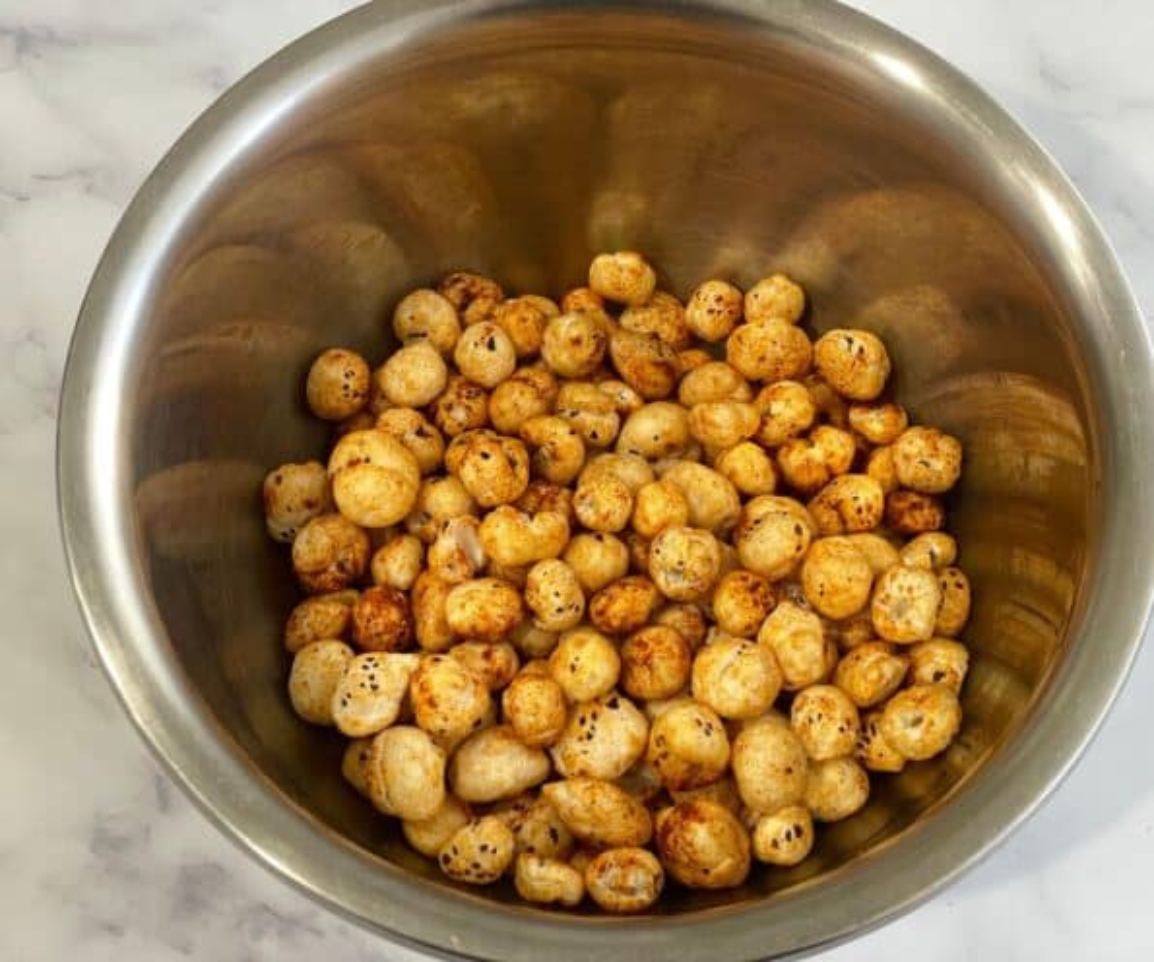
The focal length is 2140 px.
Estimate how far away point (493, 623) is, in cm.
43.9
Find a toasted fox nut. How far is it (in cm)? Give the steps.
Pixel: (600, 811)
Edges: (542, 788), (650, 834)
Size in the image = sqrt((650 - 542)**2 + (834 - 788)**2) = 117 px
Real size ~ 2.3 cm
Distance = focal length * real size / size in the image = 2140 * 2.3 / 117 = 42.1 cm
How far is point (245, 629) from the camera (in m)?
0.44
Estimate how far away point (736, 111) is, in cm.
47.0
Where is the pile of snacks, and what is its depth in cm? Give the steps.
Pixel: (619, 578)
Edges: (270, 532), (962, 619)
Size in the image = sqrt((962 - 270)**2 + (619 - 532)**2) = 697 px
Real size ~ 14.7 cm
Distance = focal length * real size / size in the image = 2140 * 14.7 / 697 = 45.1 cm
